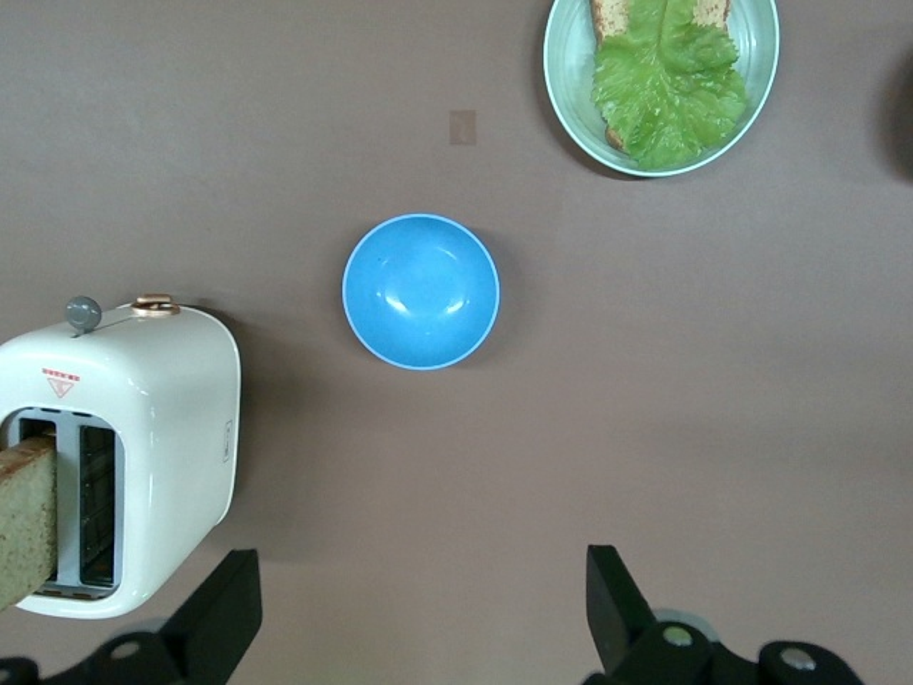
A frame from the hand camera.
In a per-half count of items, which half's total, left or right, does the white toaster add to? Left
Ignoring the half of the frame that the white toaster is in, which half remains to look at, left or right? Right
